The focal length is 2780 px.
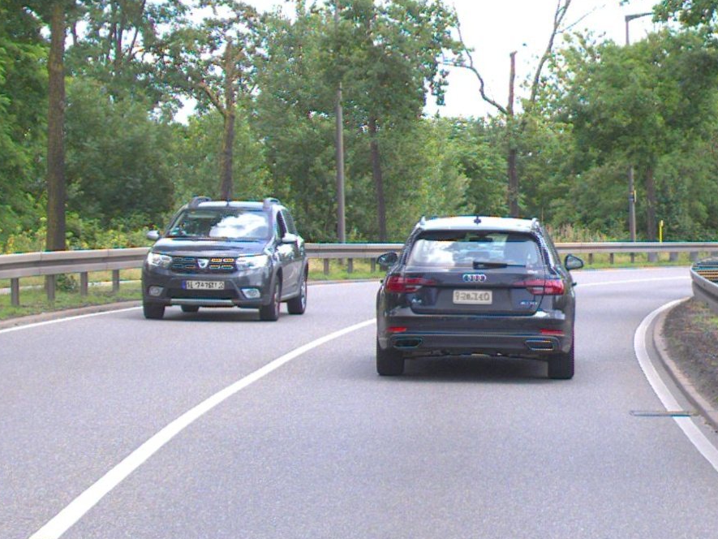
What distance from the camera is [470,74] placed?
67.8 meters

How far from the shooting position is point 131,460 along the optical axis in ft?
55.2

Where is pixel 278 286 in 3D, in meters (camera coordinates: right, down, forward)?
(-1.04, 0.22, 36.13)

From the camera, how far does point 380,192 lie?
79203 millimetres

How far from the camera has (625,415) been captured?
2109cm

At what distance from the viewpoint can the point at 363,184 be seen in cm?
7968

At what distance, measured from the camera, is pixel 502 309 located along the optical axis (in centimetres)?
2345

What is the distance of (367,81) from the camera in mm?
67826

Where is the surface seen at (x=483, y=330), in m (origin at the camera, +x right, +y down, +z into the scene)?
(1.05, 0.52, 23.38)

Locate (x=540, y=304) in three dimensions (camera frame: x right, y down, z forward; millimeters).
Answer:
(1539, 298, 23564)

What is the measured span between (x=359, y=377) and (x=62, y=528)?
39.3 feet

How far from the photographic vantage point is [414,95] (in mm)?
65778

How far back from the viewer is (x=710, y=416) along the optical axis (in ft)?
68.5
